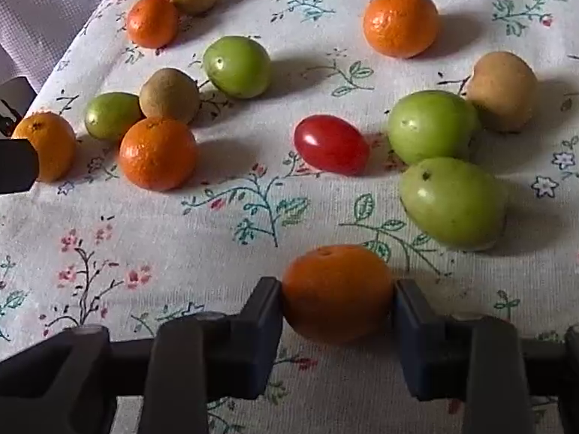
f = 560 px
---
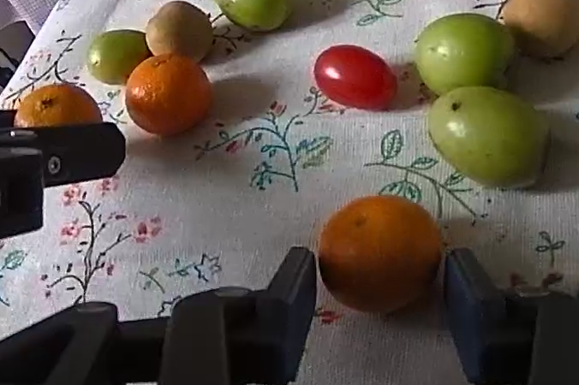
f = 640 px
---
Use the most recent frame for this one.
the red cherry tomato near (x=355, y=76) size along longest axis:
3.1cm.
